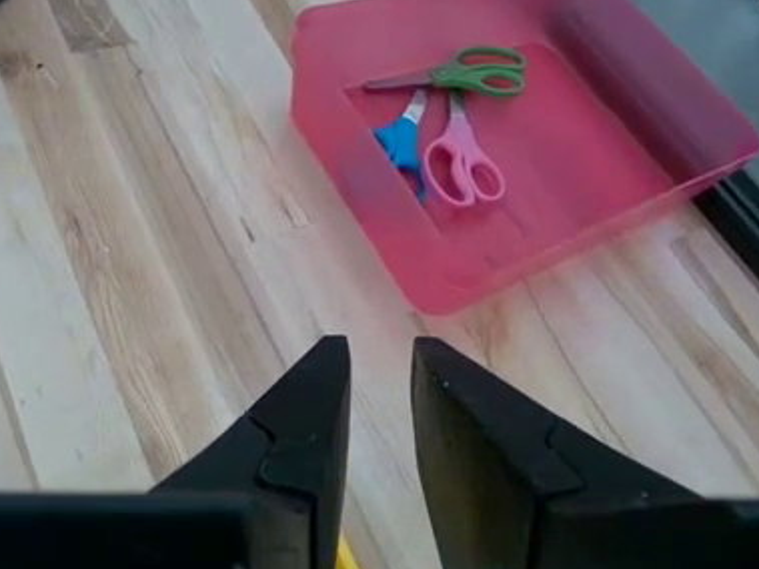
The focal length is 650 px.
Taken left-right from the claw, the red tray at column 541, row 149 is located 14.3 centimeters to the right.
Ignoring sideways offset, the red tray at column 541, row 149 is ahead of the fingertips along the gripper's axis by 35.5 centimeters.
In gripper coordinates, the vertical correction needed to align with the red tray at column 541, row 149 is 3.7 centimeters down.
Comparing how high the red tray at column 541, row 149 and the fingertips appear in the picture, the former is higher.
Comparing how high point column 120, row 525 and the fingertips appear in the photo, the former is lower.
